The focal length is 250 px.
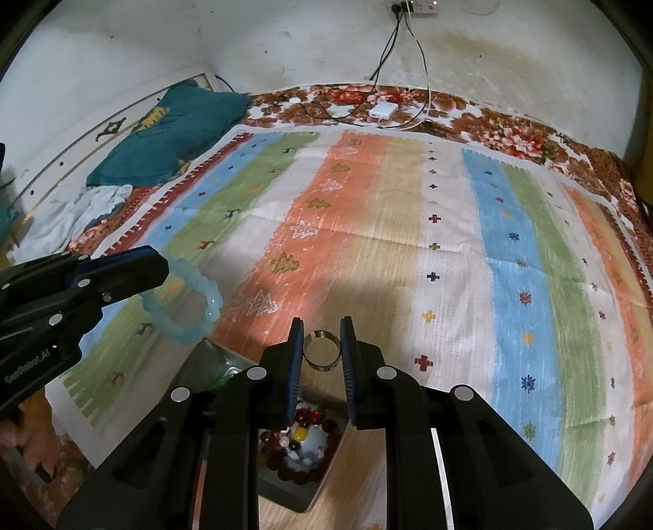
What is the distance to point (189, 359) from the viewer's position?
0.591ft

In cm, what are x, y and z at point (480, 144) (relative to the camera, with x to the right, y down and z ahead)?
(45.4, -36.1, 56.8)

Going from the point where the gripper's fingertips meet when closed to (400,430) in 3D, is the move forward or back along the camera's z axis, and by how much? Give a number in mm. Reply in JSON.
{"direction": "back", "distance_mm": 76}

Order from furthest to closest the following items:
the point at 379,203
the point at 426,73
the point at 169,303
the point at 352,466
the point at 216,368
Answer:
the point at 426,73, the point at 379,203, the point at 169,303, the point at 216,368, the point at 352,466

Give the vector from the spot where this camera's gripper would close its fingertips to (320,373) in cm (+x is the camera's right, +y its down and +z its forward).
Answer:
(-0.6, 6.8, 10.2)

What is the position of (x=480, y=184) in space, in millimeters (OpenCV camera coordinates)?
(326, -174, 433)

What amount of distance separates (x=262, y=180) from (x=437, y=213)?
34.3cm

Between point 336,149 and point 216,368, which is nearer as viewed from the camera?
point 216,368

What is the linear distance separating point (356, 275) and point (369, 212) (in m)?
0.131

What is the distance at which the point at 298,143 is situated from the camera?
1.971ft

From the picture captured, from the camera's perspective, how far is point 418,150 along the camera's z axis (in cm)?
53.6

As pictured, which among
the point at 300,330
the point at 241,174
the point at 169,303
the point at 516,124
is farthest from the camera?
the point at 516,124

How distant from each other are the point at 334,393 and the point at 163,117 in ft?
3.280

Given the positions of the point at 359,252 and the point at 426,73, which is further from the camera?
the point at 426,73

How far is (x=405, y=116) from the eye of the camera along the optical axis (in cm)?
67.7

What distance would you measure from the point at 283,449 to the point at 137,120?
1111mm

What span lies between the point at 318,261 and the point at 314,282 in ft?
0.115

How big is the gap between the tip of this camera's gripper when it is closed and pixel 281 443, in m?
0.136

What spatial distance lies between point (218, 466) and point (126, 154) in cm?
88.4

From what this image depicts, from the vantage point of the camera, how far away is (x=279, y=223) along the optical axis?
0.388 metres

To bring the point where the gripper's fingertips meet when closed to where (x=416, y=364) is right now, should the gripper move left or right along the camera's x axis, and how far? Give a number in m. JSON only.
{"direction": "right", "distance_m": 0.089}

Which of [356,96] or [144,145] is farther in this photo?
[356,96]

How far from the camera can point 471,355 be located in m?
0.222

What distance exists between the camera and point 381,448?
173 millimetres

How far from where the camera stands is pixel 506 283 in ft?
0.896

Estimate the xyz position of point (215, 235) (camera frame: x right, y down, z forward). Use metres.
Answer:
(-0.181, -0.053, 0.383)

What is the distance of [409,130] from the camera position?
2.022 ft
